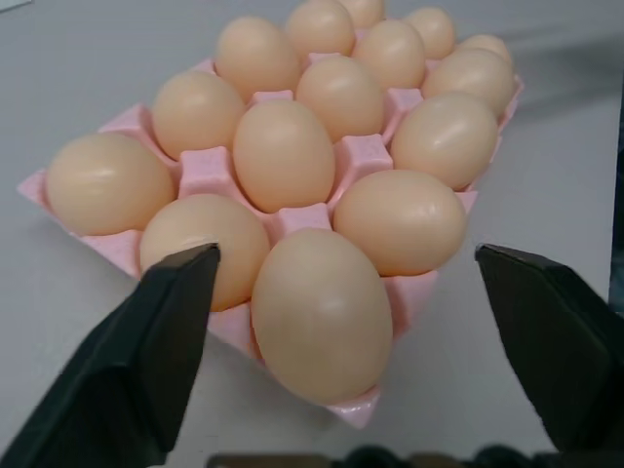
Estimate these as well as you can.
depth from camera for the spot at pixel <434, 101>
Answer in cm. Depth: 15.2 centimetres.
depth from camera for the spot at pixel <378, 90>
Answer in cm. Depth: 16.5 centimetres.
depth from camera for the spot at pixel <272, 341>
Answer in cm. Depth: 10.1 centimetres.
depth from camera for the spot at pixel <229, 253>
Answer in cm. Depth: 11.1 centimetres.
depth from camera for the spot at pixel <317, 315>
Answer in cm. Depth: 9.6 centimetres.
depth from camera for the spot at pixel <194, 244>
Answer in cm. Depth: 10.7 centimetres.
